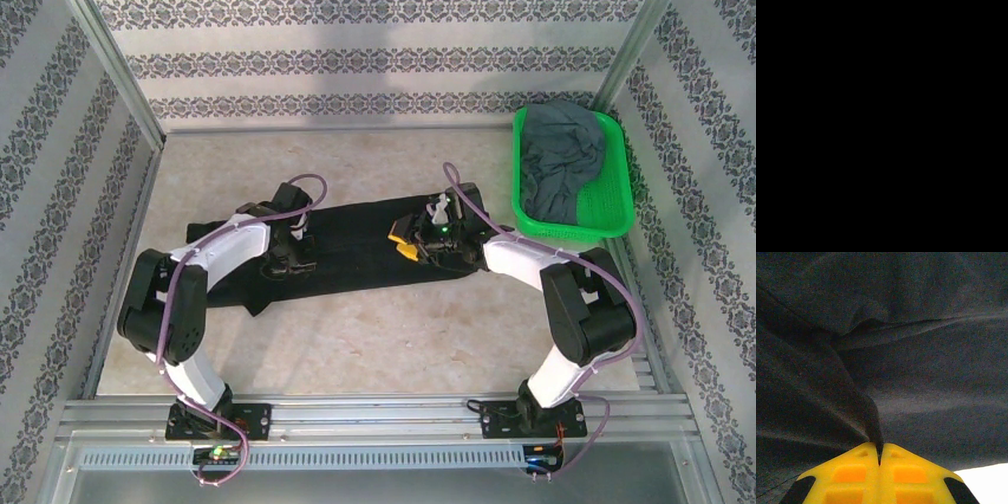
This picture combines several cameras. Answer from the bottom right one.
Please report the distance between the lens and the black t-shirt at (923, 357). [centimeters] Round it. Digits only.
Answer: 13
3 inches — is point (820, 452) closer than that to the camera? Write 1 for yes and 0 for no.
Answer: 0
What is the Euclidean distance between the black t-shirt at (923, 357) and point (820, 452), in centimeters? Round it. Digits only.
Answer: 9
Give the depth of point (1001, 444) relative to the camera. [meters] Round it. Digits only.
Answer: 0.16
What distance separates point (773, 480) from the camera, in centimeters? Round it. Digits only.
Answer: 12
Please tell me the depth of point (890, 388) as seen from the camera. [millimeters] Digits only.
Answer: 126
